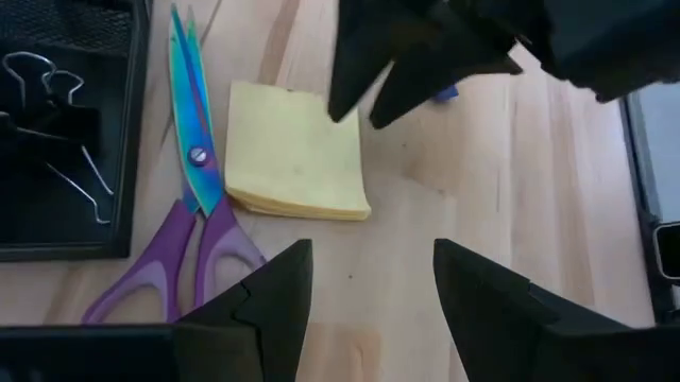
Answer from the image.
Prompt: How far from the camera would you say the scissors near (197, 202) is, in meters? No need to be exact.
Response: 0.16

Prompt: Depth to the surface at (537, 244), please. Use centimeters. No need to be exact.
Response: 24

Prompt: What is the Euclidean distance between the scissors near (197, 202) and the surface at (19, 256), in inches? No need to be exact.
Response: 3

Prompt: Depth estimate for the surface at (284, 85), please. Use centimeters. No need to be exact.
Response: 21

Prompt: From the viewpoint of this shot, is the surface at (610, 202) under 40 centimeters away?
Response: yep

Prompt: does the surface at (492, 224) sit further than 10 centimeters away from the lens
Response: yep

